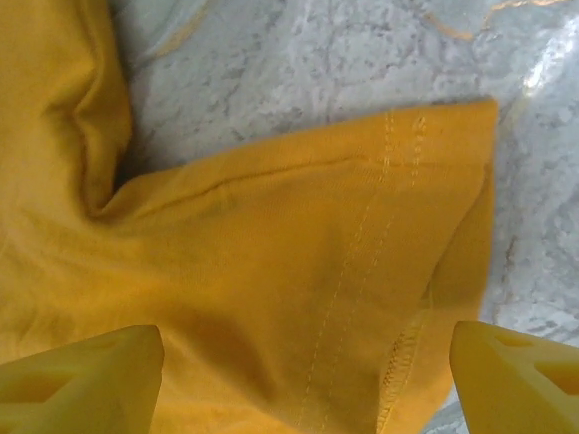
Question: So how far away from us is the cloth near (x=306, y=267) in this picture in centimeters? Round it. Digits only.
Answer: 10

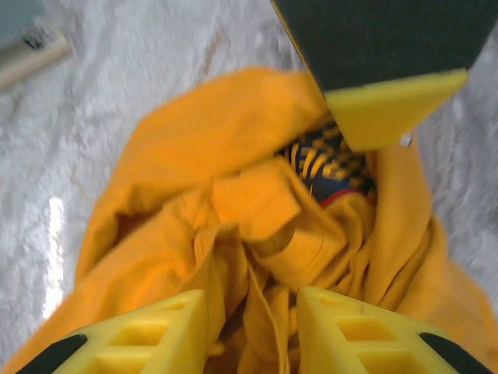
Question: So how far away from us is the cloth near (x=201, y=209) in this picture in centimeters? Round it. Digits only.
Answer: 17

